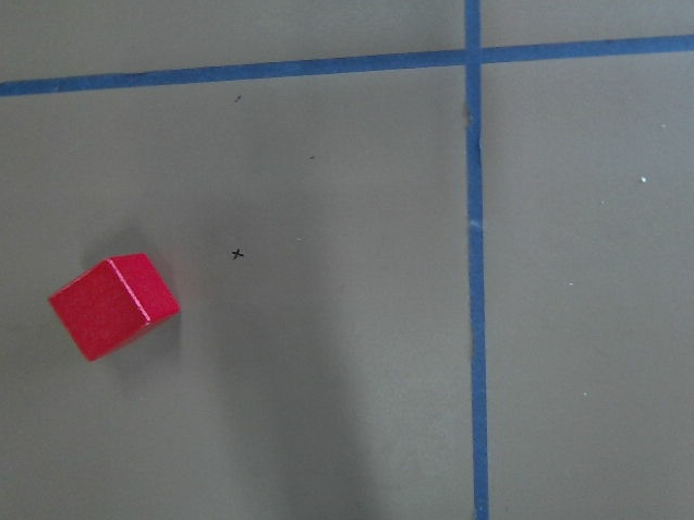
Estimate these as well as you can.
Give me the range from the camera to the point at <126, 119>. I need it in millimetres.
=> 357
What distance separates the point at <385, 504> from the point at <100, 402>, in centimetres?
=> 22.2
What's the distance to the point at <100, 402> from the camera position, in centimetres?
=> 37.4
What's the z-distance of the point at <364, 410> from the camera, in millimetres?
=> 361
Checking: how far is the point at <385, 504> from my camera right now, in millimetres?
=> 365
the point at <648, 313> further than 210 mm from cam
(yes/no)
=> Yes.
